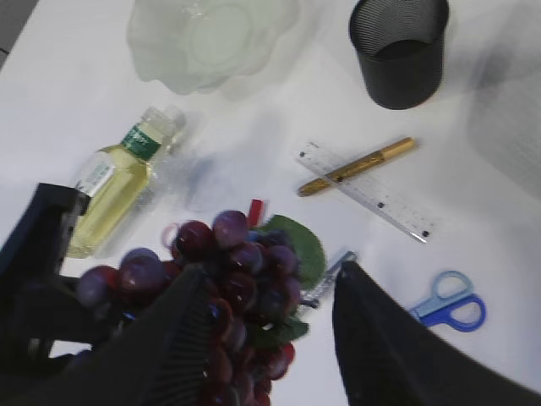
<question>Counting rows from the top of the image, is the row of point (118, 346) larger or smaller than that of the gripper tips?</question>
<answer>Larger</answer>
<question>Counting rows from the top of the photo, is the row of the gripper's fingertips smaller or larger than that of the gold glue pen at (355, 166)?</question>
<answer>Larger</answer>
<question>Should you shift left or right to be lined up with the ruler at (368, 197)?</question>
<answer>Right</answer>
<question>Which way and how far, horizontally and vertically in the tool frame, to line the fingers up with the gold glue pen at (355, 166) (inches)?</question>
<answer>Right 3.8 inches and down 3.4 inches</answer>
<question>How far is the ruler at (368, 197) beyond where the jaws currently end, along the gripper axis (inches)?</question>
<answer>11.2 inches</answer>
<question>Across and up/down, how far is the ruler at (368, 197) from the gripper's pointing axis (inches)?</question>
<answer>Right 4.3 inches and down 4.5 inches</answer>
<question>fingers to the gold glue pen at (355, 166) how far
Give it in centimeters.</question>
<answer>32.8 centimeters</answer>
